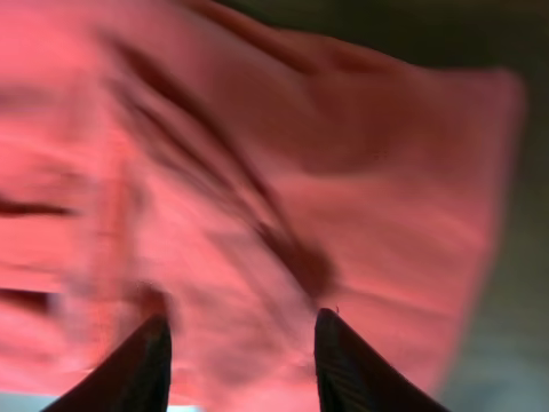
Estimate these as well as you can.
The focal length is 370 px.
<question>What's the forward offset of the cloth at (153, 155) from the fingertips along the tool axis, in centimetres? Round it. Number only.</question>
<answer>8</answer>
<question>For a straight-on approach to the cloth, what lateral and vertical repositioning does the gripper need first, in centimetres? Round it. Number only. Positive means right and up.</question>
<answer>(-4, 3)</answer>
